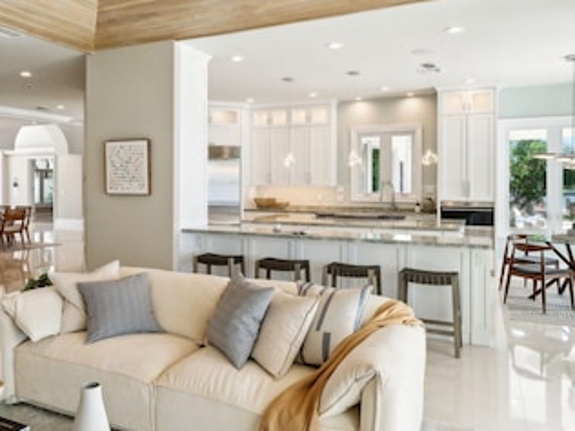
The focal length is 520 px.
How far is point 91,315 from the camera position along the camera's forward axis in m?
3.02

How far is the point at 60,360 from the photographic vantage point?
110 inches

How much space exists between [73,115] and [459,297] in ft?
31.7

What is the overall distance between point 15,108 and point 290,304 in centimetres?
950

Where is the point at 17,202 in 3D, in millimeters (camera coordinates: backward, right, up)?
(-13917, -7756, 367)

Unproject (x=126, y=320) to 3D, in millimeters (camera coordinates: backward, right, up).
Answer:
(-3055, -988, -637)

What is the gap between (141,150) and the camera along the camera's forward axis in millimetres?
5280

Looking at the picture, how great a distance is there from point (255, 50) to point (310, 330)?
372 cm

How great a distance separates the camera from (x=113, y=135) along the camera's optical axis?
17.8ft

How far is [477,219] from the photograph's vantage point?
324 inches

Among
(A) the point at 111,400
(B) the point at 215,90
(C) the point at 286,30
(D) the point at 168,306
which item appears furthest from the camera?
(B) the point at 215,90

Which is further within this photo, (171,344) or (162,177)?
(162,177)

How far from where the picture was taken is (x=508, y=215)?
27.9 ft

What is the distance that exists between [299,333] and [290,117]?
23.0ft

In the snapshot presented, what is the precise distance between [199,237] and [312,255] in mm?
1251

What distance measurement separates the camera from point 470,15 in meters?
4.61

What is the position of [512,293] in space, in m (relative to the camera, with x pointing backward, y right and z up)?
(-6.77, 2.71, -0.95)

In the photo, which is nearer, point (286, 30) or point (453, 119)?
point (286, 30)

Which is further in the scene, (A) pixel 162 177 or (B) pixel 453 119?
(B) pixel 453 119

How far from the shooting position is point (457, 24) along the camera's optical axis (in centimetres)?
487

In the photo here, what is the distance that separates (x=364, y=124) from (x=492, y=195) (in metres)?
2.31

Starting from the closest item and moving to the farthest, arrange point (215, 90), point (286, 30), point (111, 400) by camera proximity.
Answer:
1. point (111, 400)
2. point (286, 30)
3. point (215, 90)

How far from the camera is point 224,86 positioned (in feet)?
25.0
